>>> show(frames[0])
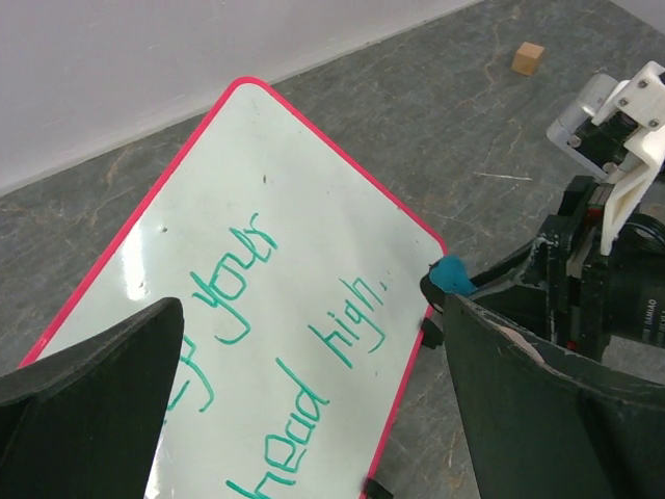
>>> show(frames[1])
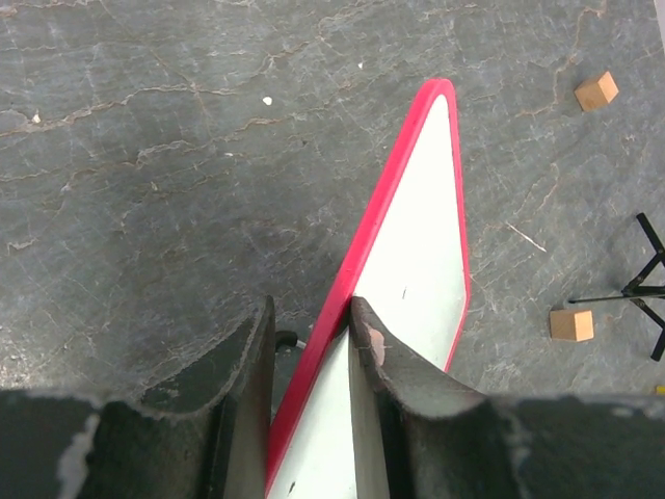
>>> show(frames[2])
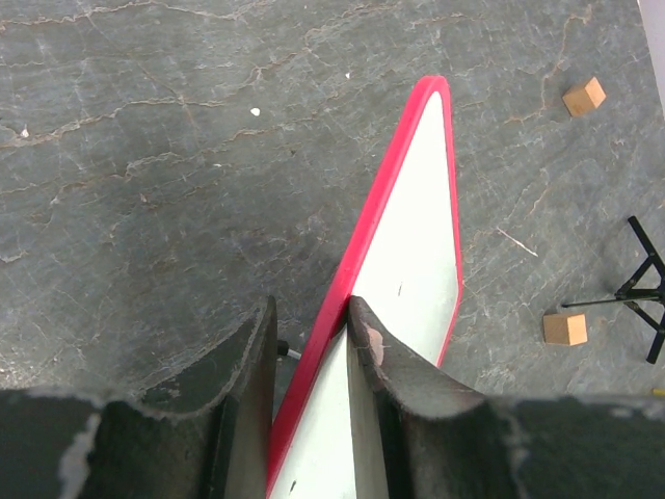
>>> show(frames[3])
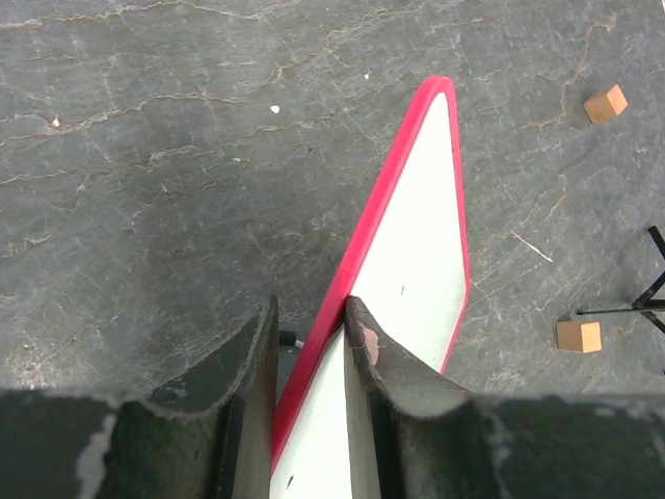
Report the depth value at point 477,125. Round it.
46 cm
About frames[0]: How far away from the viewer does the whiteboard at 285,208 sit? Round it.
38 cm
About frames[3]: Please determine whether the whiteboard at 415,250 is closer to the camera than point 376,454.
No
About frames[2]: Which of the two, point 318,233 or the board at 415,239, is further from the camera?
Point 318,233
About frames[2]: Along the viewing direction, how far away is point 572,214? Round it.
54 cm
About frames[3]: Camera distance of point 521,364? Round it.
46 cm
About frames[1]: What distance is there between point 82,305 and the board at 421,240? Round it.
22 cm
